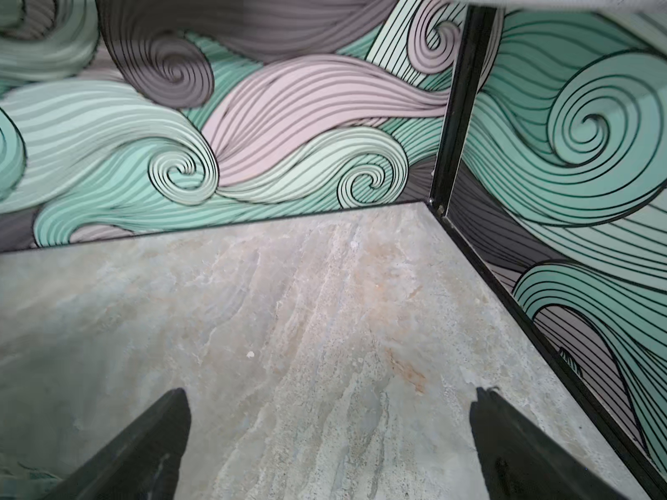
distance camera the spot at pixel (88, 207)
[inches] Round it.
19 in
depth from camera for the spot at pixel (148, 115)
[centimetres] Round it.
43 cm
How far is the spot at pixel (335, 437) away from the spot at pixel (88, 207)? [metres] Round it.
0.55 m
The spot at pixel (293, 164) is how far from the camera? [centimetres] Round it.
51 cm
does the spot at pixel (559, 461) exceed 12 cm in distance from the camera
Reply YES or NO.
NO
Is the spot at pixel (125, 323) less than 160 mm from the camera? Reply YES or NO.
NO
